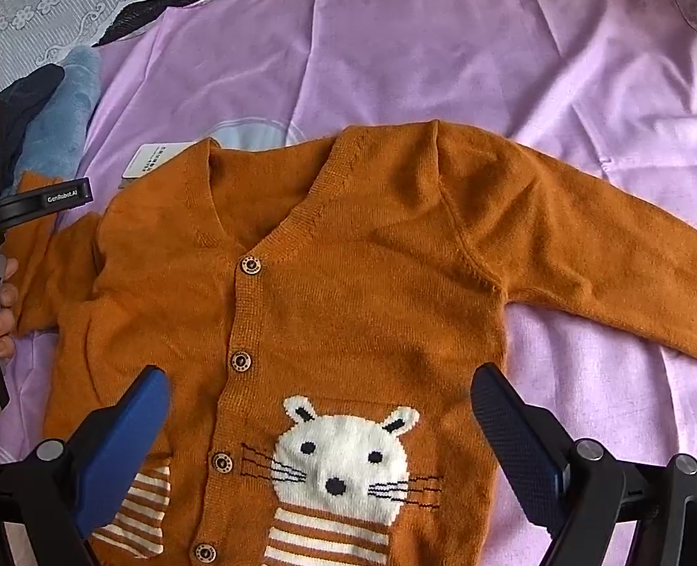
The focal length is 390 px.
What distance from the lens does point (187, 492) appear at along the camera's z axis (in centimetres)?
18.9

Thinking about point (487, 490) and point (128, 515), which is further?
point (128, 515)

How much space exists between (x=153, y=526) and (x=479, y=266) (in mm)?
250

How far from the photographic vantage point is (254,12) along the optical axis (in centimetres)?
39.5

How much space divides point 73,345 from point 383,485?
0.209m

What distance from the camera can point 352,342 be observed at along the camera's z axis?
0.212 meters

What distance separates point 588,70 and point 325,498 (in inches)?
15.32

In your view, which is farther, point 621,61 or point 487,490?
point 621,61

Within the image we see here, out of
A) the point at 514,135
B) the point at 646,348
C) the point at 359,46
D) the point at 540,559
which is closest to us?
the point at 540,559

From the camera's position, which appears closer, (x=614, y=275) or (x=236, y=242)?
(x=614, y=275)

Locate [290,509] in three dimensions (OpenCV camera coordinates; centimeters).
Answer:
(-2.8, 11.9, 17.8)

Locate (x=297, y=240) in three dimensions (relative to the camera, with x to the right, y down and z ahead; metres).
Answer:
(-0.032, -0.027, 0.241)

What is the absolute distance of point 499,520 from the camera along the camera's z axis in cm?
16.0

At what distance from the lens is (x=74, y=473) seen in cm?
5.9

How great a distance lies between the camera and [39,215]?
0.648 ft

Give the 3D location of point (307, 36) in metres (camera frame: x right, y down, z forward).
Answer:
(-0.041, -0.268, 0.362)

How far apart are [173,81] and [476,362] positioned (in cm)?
44.3

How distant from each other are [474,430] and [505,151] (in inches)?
6.79

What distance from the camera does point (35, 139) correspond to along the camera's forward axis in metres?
0.311

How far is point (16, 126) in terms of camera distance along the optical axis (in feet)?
0.918

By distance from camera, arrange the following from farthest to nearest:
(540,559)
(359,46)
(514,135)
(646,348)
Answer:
(359,46) > (514,135) > (646,348) > (540,559)

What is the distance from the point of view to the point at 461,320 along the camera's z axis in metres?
0.205

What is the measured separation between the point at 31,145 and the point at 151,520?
39.7cm
